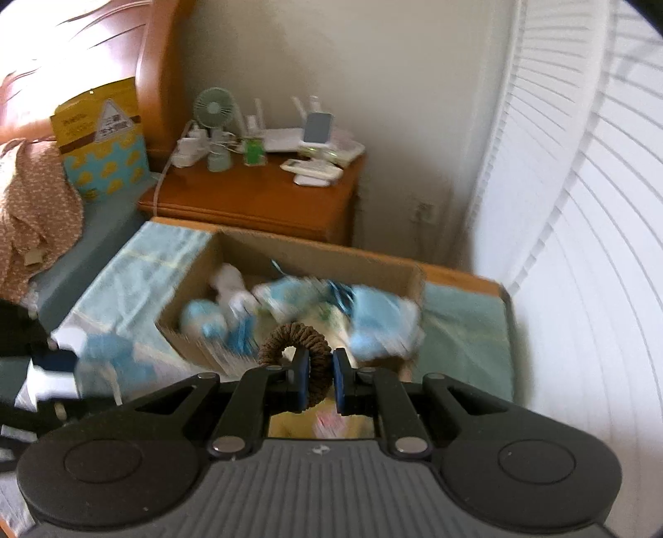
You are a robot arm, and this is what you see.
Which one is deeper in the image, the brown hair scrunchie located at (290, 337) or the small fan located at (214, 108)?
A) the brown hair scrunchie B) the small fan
B
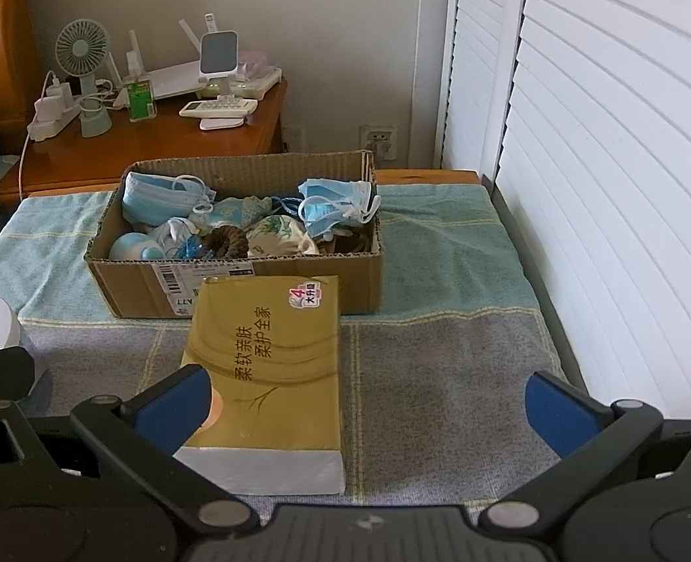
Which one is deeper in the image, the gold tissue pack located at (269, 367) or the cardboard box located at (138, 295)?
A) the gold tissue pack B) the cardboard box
B
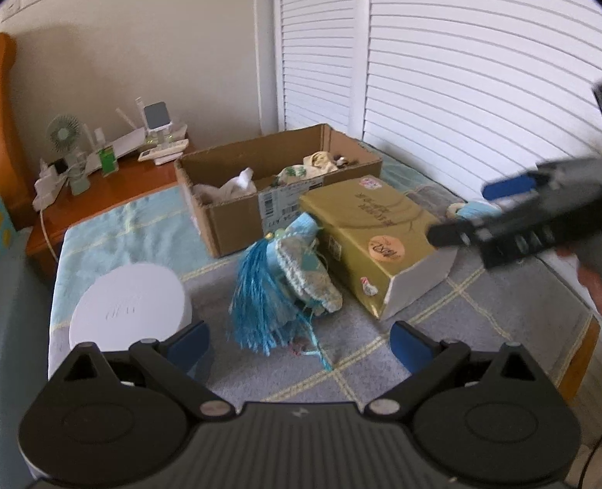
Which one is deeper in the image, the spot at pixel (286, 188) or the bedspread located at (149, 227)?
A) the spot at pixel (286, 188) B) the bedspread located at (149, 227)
B
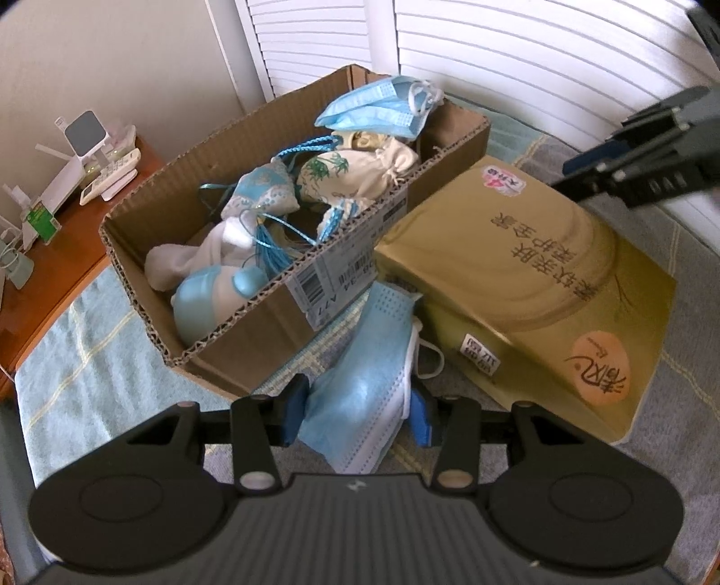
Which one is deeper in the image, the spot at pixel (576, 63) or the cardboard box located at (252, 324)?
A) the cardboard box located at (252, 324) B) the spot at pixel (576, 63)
B
